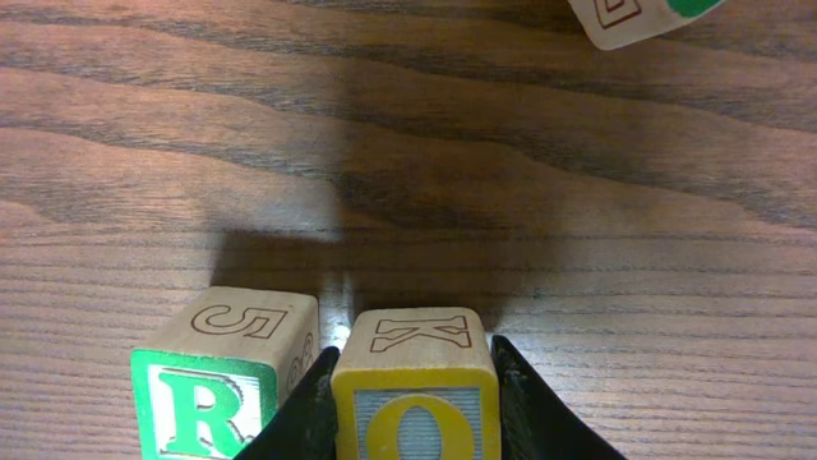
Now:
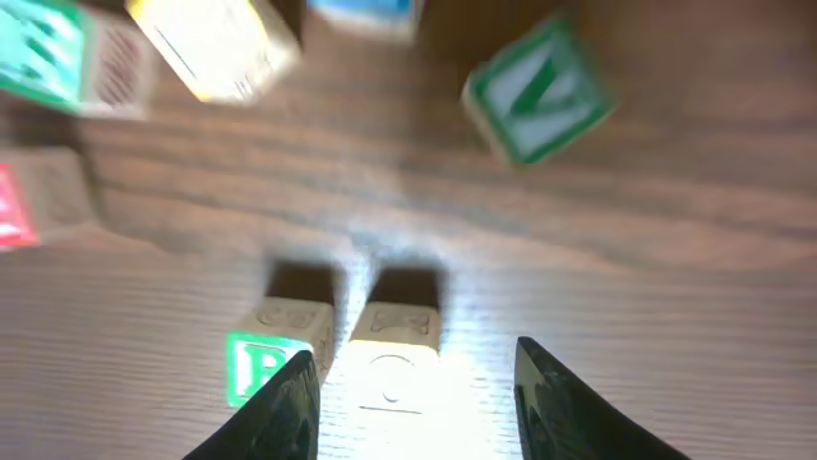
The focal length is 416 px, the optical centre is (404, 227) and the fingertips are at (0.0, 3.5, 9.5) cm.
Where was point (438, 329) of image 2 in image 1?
[486, 335]
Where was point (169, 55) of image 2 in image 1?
out of view
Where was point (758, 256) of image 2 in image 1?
out of view
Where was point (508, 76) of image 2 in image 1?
out of view
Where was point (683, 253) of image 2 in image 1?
out of view
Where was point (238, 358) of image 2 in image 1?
[152, 392]
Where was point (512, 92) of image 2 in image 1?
out of view
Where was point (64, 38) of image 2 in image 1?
out of view
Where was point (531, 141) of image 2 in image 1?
out of view
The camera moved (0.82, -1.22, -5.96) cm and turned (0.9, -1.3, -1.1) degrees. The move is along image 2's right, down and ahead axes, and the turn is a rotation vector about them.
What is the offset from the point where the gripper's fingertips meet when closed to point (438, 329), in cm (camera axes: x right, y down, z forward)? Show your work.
Same point in image 1: (486, 335)
Lens distortion: small
Without the rotation = (486, 335) rotated by (-0.9, 1.3, 1.1) degrees = (494, 344)
Disparity in x = 494 − 438 = 56 px
Pixels from centre = 494 − 404 = 90 px
Depth = (focal length × move right − pixels from centre × move ahead) / disparity = (416 × 0.82 − 90 × (-5.96)) / 56 = (341.12 − (-536.4)) / 56 = 877.52 / 56 = 15.7 cm
Right of the camera = (x − centre x) × depth / focal length = (438 − 404) × 15.7 / 416 = 1.3 cm
Down from the camera = (y − centre y) × depth / focal length = (329 − 227) × 15.7 / 416 = 3.8 cm
Offset = (right, down, depth) − fingertips = (1.3, 3.8, 15.7) − (0.0, 3.5, 9.5) = (1.3, 0.3, 6.2) cm
Would the fingertips close on that exact spot? no
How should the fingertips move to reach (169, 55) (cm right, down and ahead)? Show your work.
Same point in image 1: out of view, so can't triangulate
Depth by eye ≈ 12.0 cm
Right of the camera = (x − centre x) × depth / focal length = (169 − 404) × 12.0 / 416 = -6.8 cm
Down from the camera = (y − centre y) × depth / focal length = (55 − 227) × 12.0 / 416 = -5.0 cm
Offset = (right, down, depth) − fingertips = (-6.8, -5.0, 12.0) − (0.0, 3.5, 9.5) = (-6.8, -8.5, 2.5) cm
Would the fingertips close on that exact spot? no
